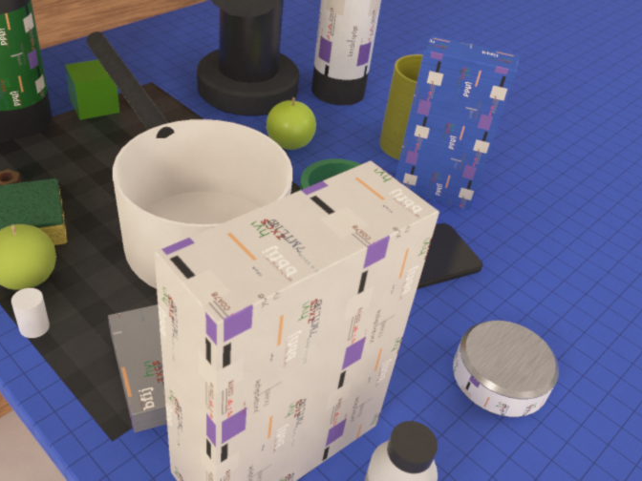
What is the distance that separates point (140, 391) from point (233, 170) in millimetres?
290

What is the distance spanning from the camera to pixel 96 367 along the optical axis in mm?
578

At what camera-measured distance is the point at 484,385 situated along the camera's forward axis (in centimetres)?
57.3

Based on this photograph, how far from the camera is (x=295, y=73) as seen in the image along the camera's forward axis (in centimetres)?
92.5

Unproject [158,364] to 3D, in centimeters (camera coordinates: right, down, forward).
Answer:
(-13.4, 10.2, 55.7)

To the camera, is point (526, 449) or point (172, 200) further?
point (172, 200)

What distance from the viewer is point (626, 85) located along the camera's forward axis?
3.518 ft

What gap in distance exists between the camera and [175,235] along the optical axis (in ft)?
1.946

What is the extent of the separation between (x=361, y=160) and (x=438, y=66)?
18.4 cm

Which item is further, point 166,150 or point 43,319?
point 166,150

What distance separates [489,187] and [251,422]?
51.8 cm

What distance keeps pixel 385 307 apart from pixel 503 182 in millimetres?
456

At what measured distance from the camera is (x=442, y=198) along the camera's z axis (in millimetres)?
798

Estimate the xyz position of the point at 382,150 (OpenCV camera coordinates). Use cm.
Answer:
(7.8, -11.5, 87.1)

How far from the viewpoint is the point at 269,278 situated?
0.356 meters

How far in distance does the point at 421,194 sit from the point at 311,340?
0.433 meters

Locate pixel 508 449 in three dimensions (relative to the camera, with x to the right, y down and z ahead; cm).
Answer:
(15.4, 17.2, 56.6)

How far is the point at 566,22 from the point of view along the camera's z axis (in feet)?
4.037

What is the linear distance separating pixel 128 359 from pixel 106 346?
4.9 centimetres

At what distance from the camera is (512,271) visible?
0.728 meters
